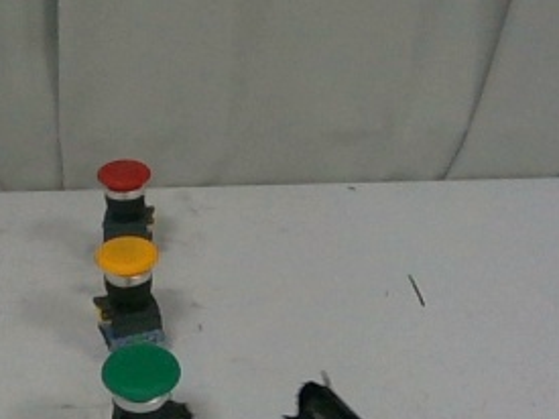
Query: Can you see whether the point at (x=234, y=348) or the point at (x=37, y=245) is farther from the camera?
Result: The point at (x=37, y=245) sits farther back.
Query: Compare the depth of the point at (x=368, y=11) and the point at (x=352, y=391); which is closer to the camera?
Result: The point at (x=352, y=391), it seems.
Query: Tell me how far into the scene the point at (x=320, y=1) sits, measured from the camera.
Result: 624 mm or so.
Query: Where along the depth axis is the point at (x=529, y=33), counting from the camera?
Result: Depth: 666 mm.
